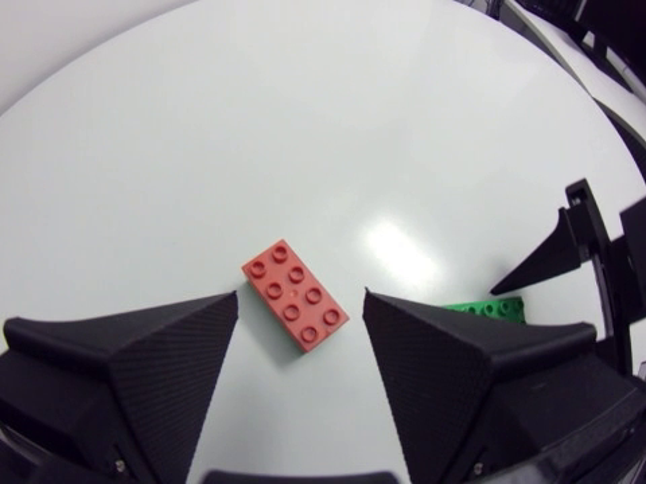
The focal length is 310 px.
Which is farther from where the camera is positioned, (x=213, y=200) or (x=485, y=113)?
(x=485, y=113)

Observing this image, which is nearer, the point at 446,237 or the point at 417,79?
the point at 446,237

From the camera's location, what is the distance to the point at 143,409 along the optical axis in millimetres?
55

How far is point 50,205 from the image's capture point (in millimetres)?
197

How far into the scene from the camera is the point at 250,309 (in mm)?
192

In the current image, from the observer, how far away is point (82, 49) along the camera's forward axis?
293 millimetres

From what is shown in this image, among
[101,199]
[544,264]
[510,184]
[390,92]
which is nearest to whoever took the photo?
[544,264]

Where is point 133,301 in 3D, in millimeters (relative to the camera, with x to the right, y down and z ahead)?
(-130, 44, 181)

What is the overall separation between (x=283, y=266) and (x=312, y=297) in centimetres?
2.5

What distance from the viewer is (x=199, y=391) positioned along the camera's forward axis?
0.089 metres

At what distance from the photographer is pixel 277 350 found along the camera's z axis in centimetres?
18.4

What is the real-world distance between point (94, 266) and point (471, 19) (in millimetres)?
734

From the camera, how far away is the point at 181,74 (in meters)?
0.276

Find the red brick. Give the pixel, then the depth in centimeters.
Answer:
(295, 295), 17.4 centimeters

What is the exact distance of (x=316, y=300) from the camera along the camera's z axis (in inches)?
6.77

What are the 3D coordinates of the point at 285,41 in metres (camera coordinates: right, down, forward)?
(-0.042, -0.248, 0.318)

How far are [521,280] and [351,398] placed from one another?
0.143 metres

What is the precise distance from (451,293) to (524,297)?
7.7cm
